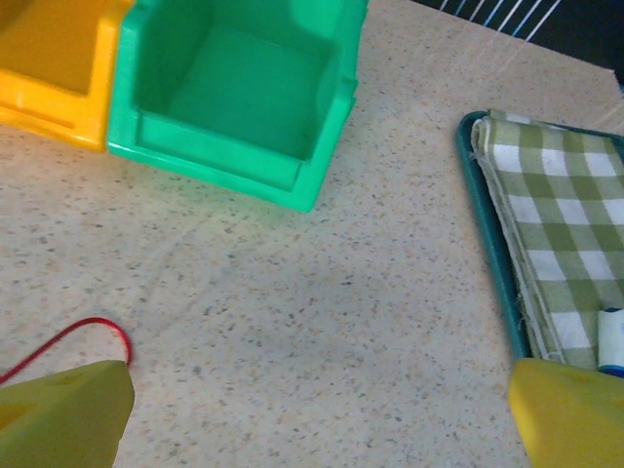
EE-frame vertical error the green plastic bin near (232, 93)	up: 43 mm
forward gripper travel left to the green plastic bin near (232, 93)	237 mm
the yellow bin near (57, 43) sideways correction	left: 183 mm
